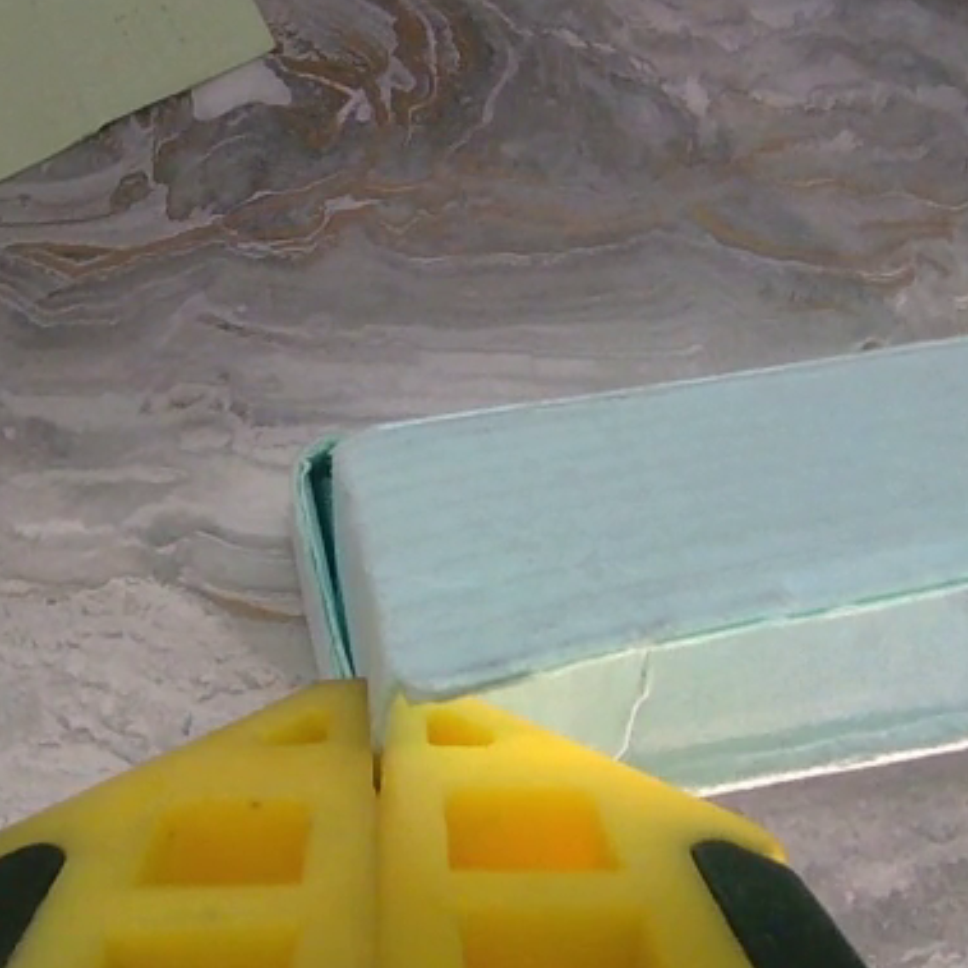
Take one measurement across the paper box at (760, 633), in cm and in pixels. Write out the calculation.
True size ≈ 4.1 cm
Edge pixels: (721, 378), (782, 777)
Size in pixels = √((782 - 721)² + (777 - 378)²) = 404 px
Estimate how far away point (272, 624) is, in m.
0.199
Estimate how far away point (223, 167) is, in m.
0.217
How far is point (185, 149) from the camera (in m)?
0.218
